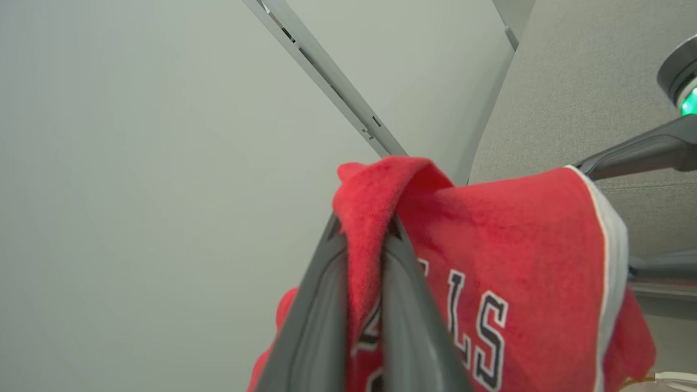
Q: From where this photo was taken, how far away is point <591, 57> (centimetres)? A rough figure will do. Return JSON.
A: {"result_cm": 48}
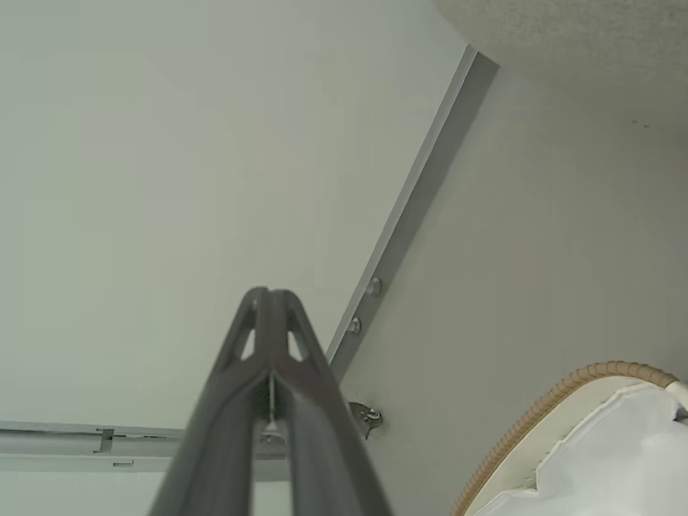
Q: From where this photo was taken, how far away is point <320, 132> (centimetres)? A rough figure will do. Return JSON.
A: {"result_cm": 66}
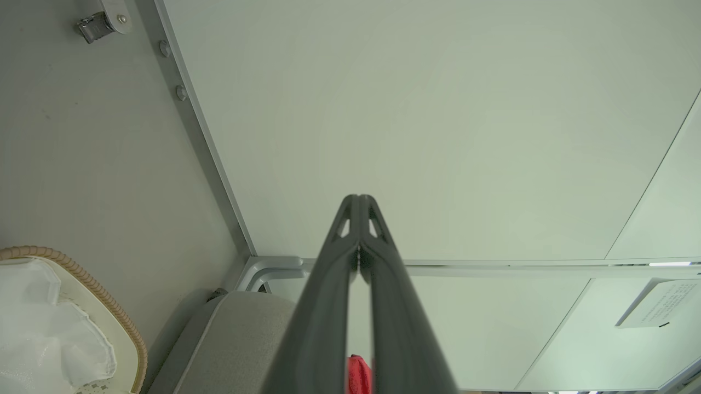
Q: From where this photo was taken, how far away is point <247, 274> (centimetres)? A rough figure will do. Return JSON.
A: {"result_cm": 85}
